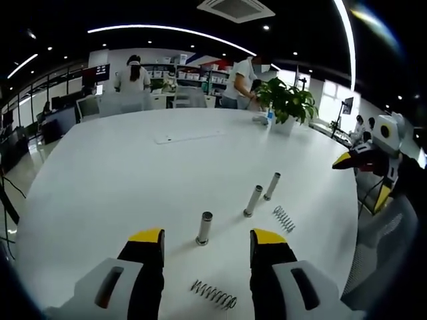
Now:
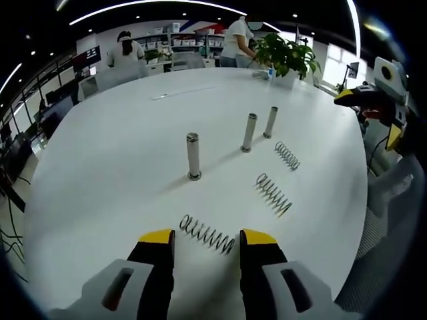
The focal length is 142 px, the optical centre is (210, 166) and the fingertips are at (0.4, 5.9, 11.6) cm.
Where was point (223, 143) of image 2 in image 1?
[227, 207]
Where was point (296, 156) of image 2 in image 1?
[292, 219]
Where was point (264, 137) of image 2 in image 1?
[264, 199]
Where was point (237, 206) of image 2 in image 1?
[239, 270]
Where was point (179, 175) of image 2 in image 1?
[187, 238]
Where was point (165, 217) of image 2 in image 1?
[177, 279]
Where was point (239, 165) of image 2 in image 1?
[241, 230]
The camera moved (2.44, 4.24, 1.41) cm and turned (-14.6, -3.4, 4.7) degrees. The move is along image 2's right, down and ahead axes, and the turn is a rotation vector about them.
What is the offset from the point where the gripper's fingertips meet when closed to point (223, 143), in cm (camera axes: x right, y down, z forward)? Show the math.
Match in image 1: (227, 207)
Lens distortion: too large to triangulate
Estimated depth ≈ 22.2 cm
Right of the camera = (x - centre x) * depth / focal length = (223 - 210) * 22.2 / 142 = 2.0 cm
Down from the camera = (y - centre y) * depth / focal length = (143 - 166) * 22.2 / 142 = -3.6 cm
From the fingertips = (right, down, depth) - fingertips = (2.0, -3.6, 22.2) - (0.4, 5.9, 11.6) = (1.6, -9.5, 10.6) cm
If I closed now, would that point be between the fingertips? no
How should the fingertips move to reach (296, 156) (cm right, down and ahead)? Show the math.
Match in image 1: (292, 219)
Lens distortion: too large to triangulate
Estimated depth ≈ 20.8 cm
Right of the camera ≈ 14.7 cm
Down from the camera ≈ -1.7 cm
From the fingertips = (right, down, depth) - fingertips = (14.7, -1.7, 20.8) - (0.4, 5.9, 11.6) = (14.3, -7.6, 9.2) cm
If I closed now, would that point be between the fingertips? no
